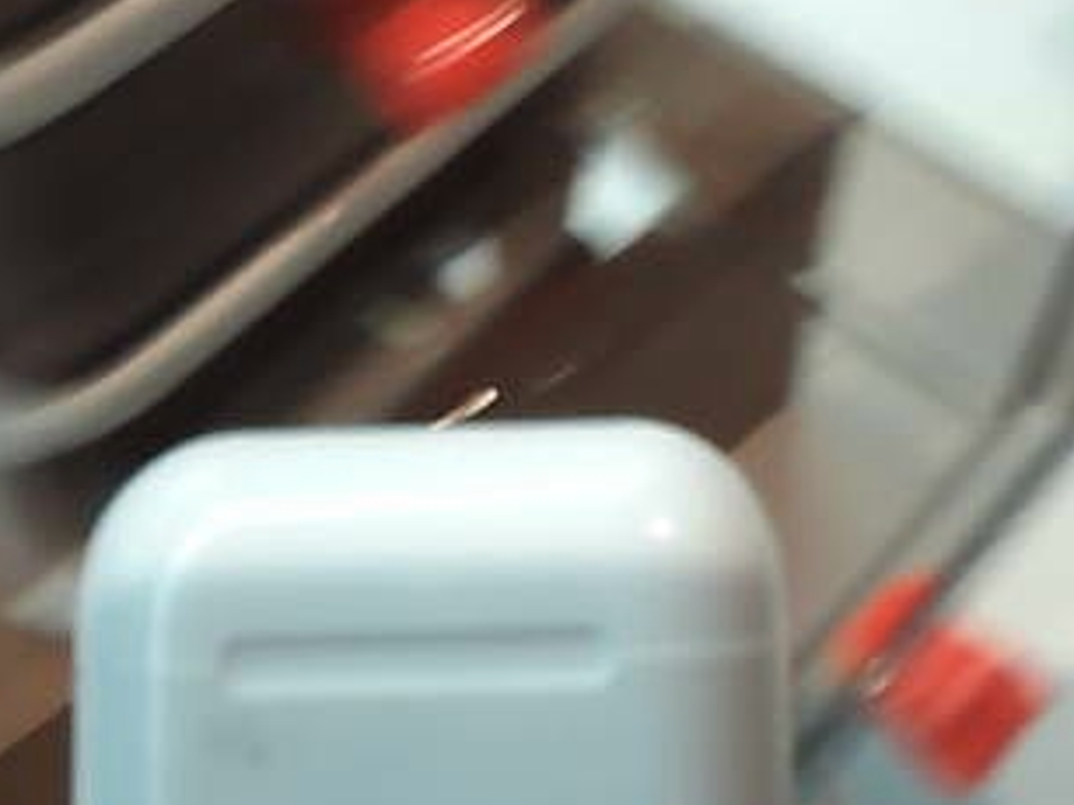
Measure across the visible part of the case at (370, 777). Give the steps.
Actual size ≈ 4.3 cm
Edges: (75, 777), (792, 777)
Size in pixels = 792 − 75 = 717 px
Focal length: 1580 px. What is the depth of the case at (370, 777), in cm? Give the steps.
Depth = focal length × actual size ÷ size in pixels = 1580 × 4.3 ÷ 717 = 9.5 cm
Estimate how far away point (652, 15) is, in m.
0.316
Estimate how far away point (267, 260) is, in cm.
20.7
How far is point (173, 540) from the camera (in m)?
0.094
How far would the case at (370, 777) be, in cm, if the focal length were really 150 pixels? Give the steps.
Depth = focal length × actual size ÷ size in pixels = 150 × 4.3 ÷ 717 = 0.9 cm
